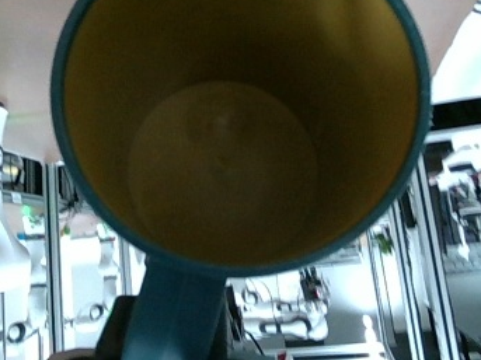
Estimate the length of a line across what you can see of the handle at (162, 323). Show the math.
True size: about 1.9 cm
Opposite edges: (132, 314), (212, 338)
Size in the image = sqrt((212 - 132)^2 + (338 - 314)^2) = 84 px
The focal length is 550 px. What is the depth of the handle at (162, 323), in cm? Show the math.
Depth = focal length * true size / size in the image = 550 * 1.9 / 84 = 12.4 cm
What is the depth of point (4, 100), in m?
1.158
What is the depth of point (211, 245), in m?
0.193
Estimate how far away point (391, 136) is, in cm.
12.9
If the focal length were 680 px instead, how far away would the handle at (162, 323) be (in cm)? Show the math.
Depth = focal length * true size / size in the image = 680 * 1.9 / 84 = 15.4 cm
